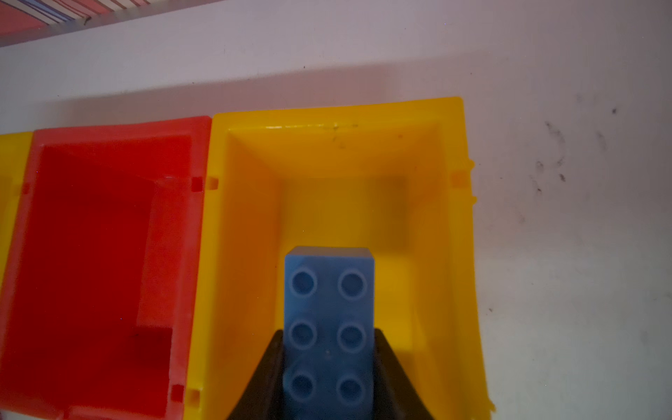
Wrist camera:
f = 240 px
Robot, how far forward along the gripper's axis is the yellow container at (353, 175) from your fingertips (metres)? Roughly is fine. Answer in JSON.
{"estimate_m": 0.10}
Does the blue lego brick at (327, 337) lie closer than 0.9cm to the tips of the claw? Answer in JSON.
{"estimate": false}
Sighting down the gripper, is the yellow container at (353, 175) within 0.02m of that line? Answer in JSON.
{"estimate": false}
